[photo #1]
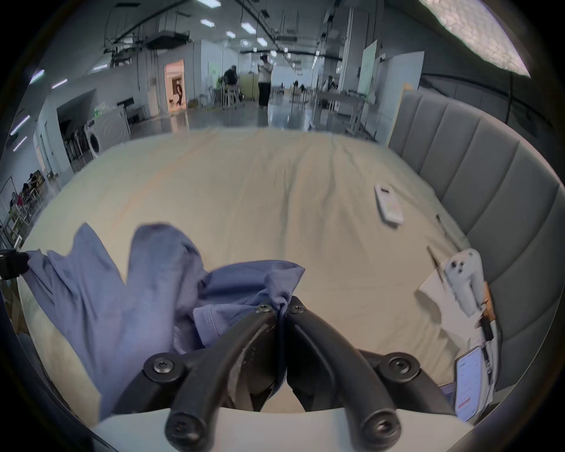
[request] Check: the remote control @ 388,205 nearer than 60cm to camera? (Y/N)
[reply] Y
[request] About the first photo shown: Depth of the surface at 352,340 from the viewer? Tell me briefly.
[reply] I'd estimate 16.1cm.
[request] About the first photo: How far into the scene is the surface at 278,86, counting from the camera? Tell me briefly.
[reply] Looks like 463.2cm.
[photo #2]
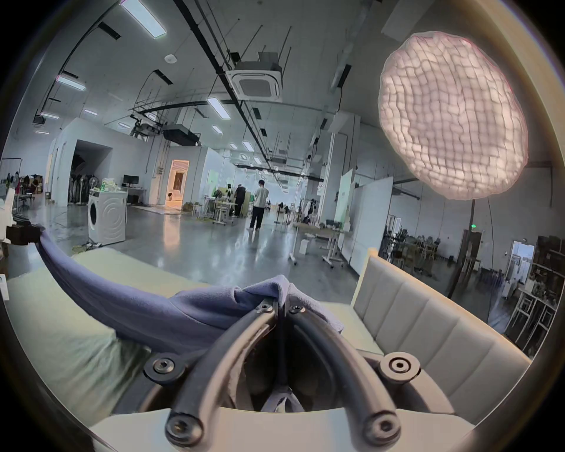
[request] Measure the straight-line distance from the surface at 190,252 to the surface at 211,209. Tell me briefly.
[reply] About 400.4cm, straight-line.
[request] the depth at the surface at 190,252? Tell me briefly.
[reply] 253.9cm, roughly.
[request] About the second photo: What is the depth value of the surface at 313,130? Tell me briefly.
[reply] The depth is 645.9cm.
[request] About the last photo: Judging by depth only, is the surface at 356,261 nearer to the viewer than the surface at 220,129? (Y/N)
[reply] Y
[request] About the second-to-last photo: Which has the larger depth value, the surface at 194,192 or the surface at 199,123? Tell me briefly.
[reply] I'd go with the surface at 199,123.
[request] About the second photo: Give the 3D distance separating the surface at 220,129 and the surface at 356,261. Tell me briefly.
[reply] approx 730.6cm
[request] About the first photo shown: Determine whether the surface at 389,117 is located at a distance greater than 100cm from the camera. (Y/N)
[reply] Y
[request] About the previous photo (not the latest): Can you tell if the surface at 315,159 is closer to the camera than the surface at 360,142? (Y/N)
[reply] Y
